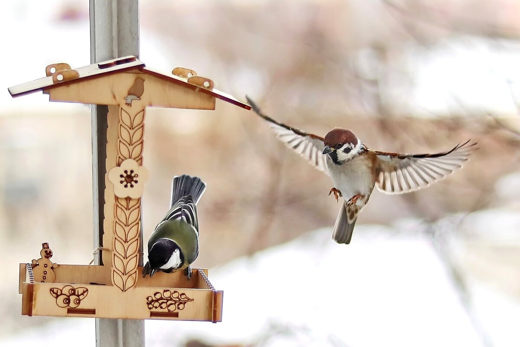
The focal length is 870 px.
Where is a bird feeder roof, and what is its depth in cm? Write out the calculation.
Position in the image: (114, 68)
Edges: (12, 86), (249, 107)
Size in the image = √((249 - 12)² + (107 - 86)²) = 238 px
Actual size ≈ 30.0 cm
Depth = focal length × actual size / size in the image = 870 × 30.0 / 238 = 109.7 cm
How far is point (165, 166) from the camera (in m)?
1.38
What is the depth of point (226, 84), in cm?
137.9
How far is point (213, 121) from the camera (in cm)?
138.7
